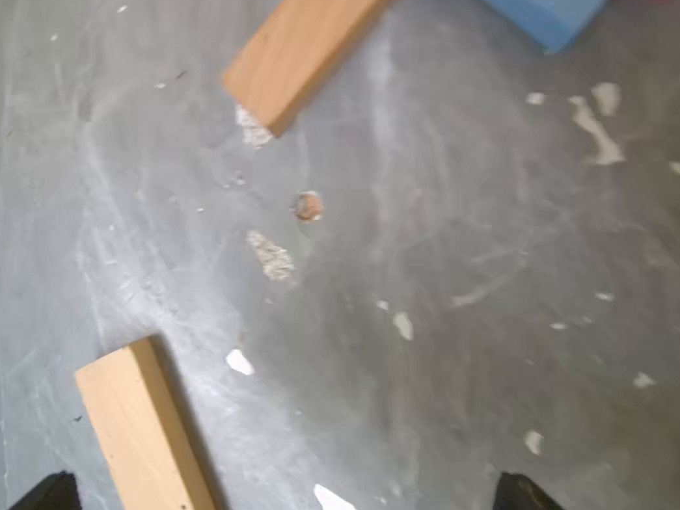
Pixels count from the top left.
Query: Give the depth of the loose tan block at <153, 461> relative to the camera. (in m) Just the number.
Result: 0.143
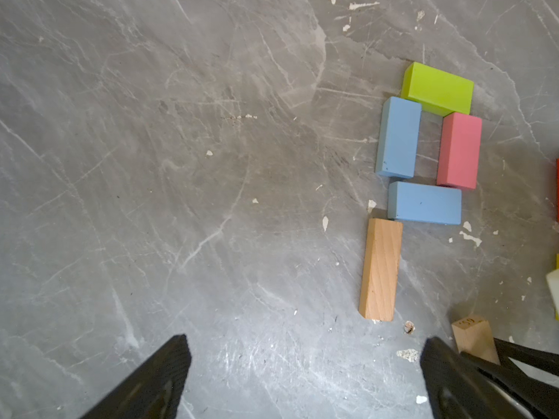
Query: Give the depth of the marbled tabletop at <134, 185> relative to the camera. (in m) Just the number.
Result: 0.201
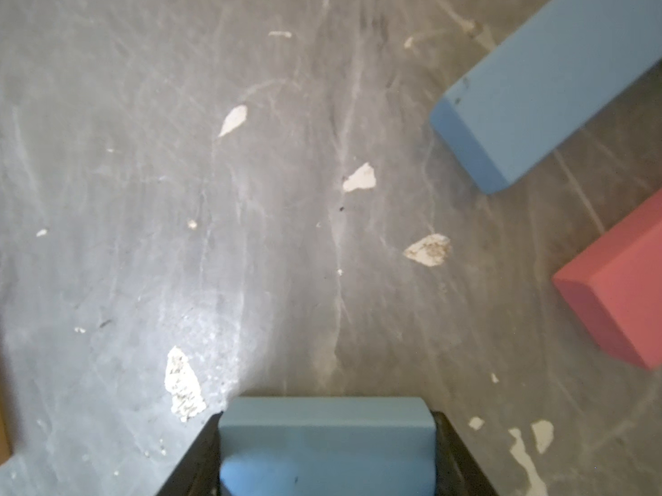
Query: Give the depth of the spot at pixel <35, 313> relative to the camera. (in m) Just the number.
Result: 0.094
